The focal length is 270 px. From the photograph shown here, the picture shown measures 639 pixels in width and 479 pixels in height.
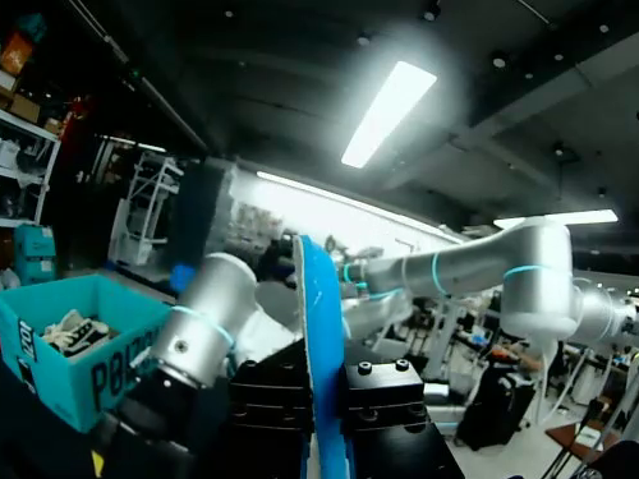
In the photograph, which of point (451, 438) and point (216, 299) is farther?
point (451, 438)

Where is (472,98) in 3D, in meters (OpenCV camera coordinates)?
(1.431, -1.334, 2.000)

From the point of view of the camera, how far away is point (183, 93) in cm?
302.2

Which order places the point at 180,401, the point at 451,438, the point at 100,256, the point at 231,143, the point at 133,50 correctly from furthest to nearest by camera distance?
the point at 231,143 > the point at 100,256 > the point at 133,50 > the point at 451,438 > the point at 180,401

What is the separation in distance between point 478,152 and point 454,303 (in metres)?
2.138

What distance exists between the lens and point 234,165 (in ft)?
16.170

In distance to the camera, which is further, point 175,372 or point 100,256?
point 100,256

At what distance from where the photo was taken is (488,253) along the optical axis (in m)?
0.366

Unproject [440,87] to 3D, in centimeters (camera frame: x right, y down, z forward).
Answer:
(113.0, -144.1, 207.3)

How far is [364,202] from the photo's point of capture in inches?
196.16

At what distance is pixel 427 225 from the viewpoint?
503.5 centimetres

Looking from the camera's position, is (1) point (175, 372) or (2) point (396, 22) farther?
(2) point (396, 22)

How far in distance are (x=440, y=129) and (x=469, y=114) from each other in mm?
498

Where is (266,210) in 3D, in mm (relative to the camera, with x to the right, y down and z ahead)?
(-986, -547, 4949)

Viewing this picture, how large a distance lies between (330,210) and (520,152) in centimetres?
343.1

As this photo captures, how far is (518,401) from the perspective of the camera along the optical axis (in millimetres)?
1386

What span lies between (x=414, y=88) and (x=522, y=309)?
5.681 feet

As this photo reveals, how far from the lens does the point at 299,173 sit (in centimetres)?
498.2

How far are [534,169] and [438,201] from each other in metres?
2.685

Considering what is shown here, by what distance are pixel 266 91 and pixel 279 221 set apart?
95.01 inches

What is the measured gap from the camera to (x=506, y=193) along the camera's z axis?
342.5cm

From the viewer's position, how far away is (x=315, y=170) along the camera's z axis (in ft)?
16.466

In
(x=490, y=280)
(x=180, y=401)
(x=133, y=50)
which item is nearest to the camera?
(x=180, y=401)
